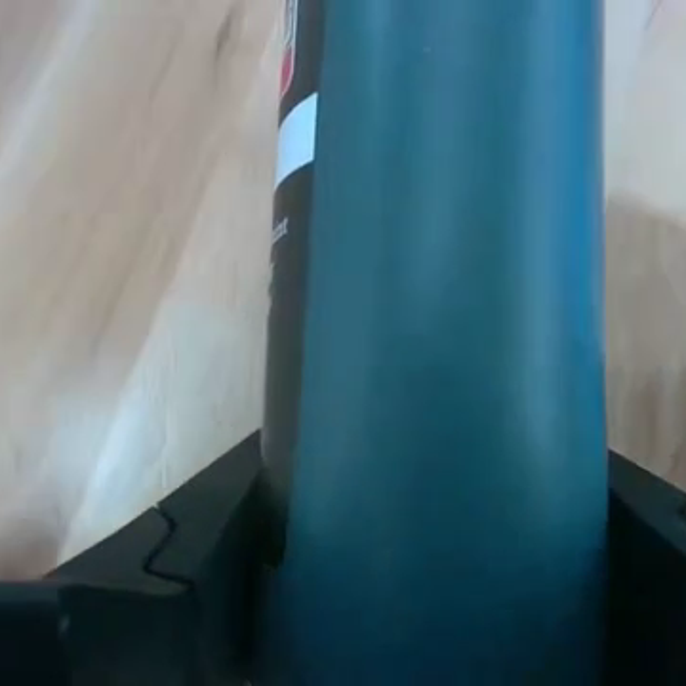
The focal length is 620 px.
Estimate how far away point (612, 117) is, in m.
0.150
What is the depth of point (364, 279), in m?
0.073
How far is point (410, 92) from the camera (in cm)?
7.4
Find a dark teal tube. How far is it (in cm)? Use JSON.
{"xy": [446, 324], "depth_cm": 7.0}
